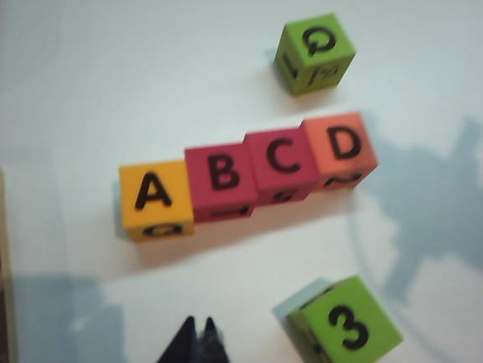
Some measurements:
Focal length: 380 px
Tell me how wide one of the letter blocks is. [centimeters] 4.9 centimetres
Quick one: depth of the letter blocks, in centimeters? 28.9 centimetres
